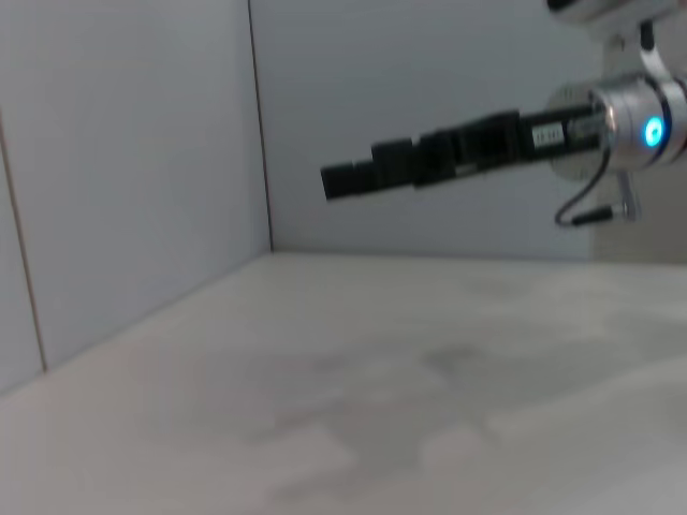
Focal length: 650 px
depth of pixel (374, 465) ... 0.366 metres
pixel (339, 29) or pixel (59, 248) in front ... Pixel (59, 248)
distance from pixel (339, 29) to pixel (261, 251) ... 0.278 metres
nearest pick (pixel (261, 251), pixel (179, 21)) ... Pixel (179, 21)
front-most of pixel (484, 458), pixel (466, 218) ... Pixel (484, 458)
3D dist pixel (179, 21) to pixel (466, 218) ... 0.367 metres
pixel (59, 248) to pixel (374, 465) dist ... 0.303 metres
